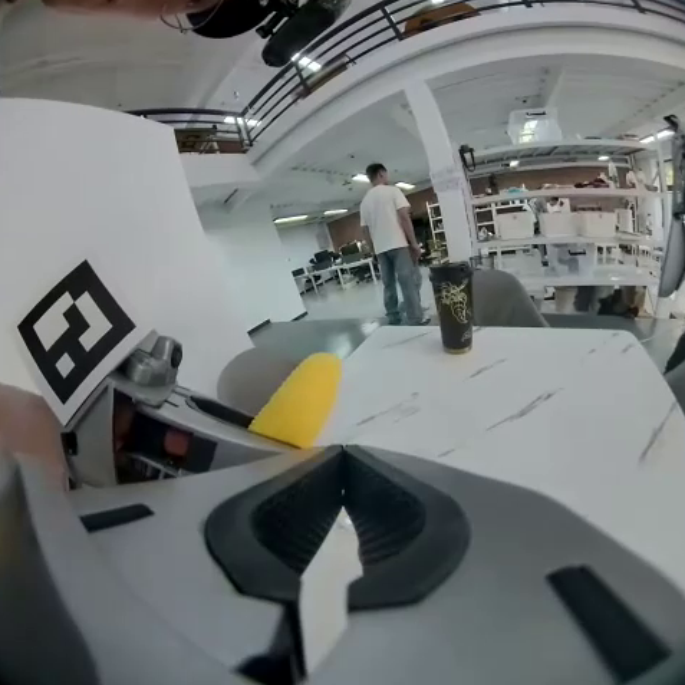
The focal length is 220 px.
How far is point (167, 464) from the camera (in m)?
0.085
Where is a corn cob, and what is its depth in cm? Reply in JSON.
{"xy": [297, 399], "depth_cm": 14.0}
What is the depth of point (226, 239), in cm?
363.7
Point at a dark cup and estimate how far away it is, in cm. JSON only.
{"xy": [454, 323], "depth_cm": 40.9}
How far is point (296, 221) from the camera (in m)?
4.924
